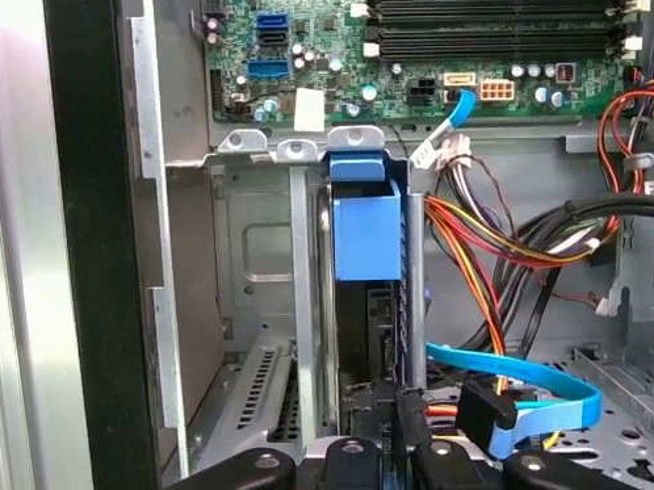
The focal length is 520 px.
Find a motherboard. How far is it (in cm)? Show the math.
Position in the image: (355, 12)
Edges: (204, 15), (640, 15)
Size in the image = 640 - 204 = 436 px
Actual size ≈ 23.9 cm
Depth = focal length × actual size / size in the image = 520 × 23.9 / 436 = 28.5 cm
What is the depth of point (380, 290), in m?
0.170
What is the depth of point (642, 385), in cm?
29.2
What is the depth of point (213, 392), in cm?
27.6
